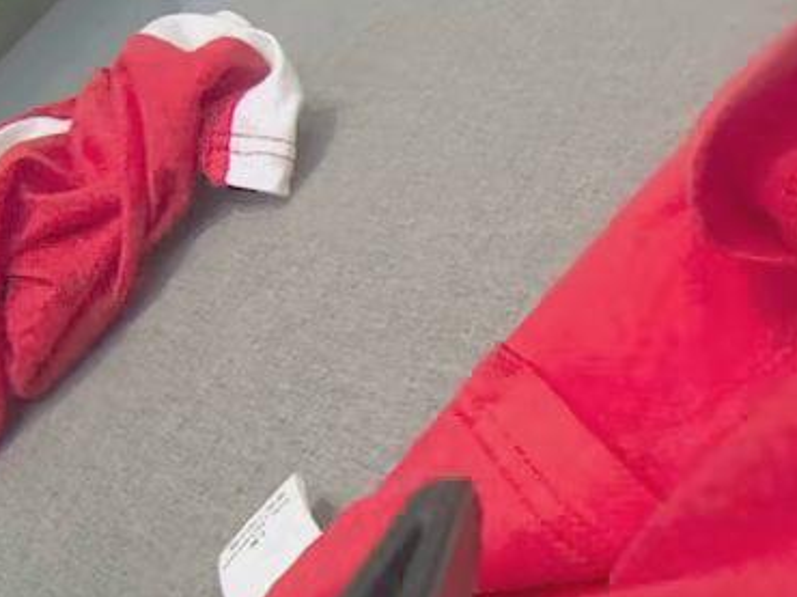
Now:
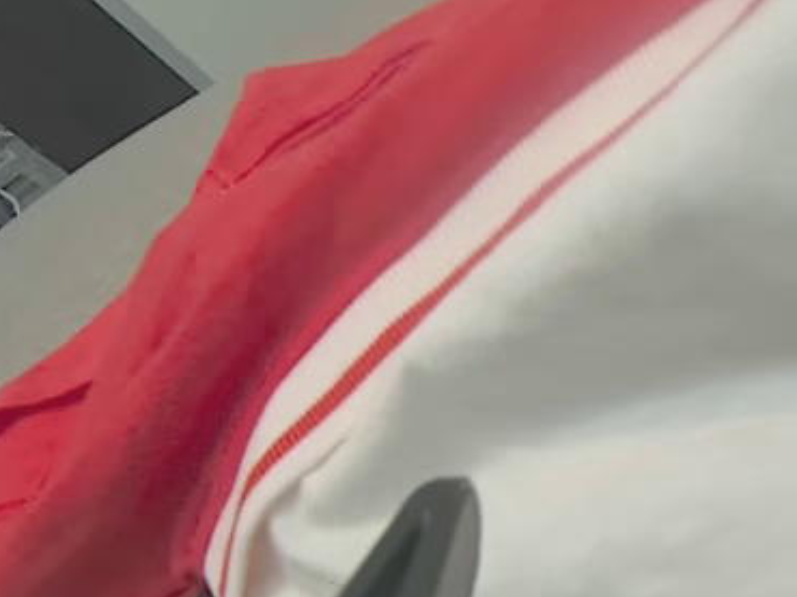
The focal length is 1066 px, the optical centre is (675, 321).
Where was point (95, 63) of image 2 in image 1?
out of view
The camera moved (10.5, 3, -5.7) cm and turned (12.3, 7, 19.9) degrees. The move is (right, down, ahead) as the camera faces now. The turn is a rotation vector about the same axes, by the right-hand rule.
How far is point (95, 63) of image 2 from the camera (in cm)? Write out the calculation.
Same point in image 1: out of view, so can't triangulate
Depth by eye: about 121.1 cm
